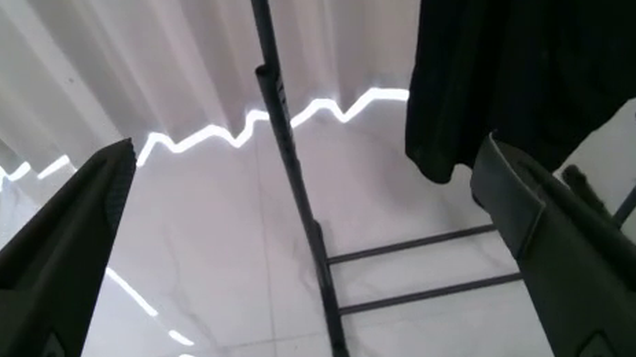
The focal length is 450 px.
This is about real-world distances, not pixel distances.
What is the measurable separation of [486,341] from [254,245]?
2.090 feet

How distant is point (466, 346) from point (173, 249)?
0.821 meters

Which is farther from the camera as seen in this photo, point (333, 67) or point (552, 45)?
point (333, 67)

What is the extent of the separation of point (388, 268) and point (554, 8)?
79.6 centimetres

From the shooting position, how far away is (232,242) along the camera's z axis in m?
1.303

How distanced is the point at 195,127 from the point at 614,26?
1228 mm

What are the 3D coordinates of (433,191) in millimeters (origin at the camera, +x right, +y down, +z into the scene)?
(331, 39, 1351)

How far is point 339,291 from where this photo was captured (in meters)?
1.208

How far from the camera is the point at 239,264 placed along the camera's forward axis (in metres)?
1.264

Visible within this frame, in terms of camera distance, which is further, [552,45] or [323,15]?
[323,15]

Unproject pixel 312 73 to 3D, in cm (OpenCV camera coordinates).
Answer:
(-2.1, -33.7, 143.9)

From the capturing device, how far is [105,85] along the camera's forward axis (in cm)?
127.3

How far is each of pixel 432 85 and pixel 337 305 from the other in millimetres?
616

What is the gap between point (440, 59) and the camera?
757 millimetres

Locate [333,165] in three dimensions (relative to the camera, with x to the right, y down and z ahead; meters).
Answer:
(0.043, -0.040, 1.418)

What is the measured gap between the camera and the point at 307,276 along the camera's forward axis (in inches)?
48.47

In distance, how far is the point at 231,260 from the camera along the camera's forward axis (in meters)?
1.274

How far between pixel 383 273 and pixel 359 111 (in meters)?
0.551

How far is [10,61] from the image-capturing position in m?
1.090

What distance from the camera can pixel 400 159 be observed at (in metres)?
1.416
